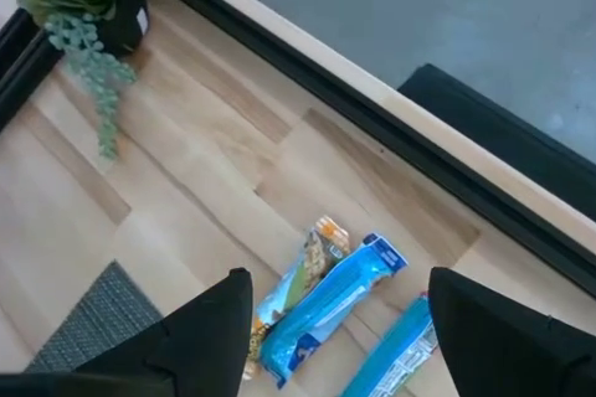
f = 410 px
forward end effector travel left to the small green plant at (67, 17):
293 mm
lateral correction for the small green plant at (67, 17):
left
Wrist camera up/down from the gripper's centerline toward the small green plant at (67, 17):
up
